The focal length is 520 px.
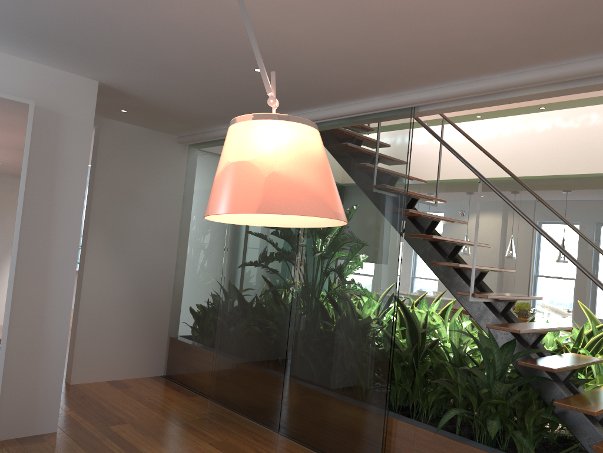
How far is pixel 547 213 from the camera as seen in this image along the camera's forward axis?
5.00 meters

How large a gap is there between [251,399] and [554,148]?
11.6 feet

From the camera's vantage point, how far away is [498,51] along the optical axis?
8.02 feet

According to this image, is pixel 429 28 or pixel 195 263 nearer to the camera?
pixel 429 28

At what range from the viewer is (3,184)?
308 centimetres

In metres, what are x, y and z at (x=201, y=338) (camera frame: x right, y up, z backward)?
(-0.90, -1.01, -4.71)

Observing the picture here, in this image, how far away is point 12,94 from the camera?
319cm

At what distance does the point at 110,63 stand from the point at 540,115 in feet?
12.8

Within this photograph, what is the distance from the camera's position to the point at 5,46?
3035 mm

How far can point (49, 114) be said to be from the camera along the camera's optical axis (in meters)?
3.34

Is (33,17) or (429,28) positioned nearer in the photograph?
(429,28)

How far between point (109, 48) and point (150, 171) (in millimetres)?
2146

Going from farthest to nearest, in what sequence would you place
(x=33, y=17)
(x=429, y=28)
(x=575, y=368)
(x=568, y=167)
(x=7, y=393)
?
(x=568, y=167), (x=7, y=393), (x=575, y=368), (x=33, y=17), (x=429, y=28)

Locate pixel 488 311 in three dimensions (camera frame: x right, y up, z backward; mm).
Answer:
(1167, -527, -3259)

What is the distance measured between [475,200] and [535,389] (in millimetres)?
2864

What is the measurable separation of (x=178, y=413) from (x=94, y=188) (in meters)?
2.06

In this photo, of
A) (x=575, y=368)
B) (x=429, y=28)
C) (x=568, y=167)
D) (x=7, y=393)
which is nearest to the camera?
(x=429, y=28)

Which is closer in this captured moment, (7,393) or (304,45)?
(304,45)

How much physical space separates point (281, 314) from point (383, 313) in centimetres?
95

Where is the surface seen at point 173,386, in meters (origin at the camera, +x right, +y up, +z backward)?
(-1.17, -1.46, -4.78)

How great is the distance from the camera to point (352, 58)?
271cm

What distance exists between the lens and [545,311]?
16.1 ft

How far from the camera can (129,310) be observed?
486 centimetres
